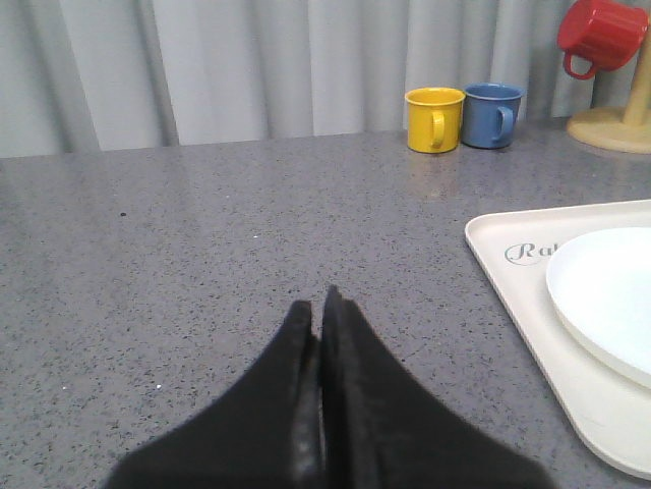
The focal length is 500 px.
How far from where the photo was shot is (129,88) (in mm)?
693

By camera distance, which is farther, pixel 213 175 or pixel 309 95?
pixel 309 95

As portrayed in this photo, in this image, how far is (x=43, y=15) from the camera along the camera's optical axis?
0.661m

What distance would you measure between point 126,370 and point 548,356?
285mm

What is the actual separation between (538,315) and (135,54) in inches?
23.30

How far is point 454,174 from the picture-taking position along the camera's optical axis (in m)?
0.591

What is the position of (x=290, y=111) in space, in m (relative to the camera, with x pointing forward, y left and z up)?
(0.728, 0.052, 0.161)

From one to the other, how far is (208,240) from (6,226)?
234 millimetres

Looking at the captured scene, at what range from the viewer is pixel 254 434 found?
0.213 ft

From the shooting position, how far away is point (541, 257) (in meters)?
0.429

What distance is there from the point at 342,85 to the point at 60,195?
1.284ft

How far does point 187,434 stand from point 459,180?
545 millimetres

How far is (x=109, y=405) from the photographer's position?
0.321 meters

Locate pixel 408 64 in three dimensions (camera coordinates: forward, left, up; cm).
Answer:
(70.2, -11.5, 22.0)

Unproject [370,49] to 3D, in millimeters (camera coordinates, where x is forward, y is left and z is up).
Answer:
(696, -62, 239)

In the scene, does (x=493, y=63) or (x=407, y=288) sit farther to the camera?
(x=493, y=63)

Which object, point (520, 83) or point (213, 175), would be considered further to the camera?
point (520, 83)

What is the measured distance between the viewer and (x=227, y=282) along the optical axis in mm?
428

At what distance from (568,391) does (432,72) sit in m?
0.507

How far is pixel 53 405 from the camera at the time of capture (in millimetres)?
323

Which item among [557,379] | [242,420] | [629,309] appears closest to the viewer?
[242,420]

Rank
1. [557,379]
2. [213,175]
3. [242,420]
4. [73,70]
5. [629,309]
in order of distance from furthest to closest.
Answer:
[73,70], [213,175], [629,309], [557,379], [242,420]

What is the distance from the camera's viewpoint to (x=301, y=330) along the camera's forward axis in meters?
0.103
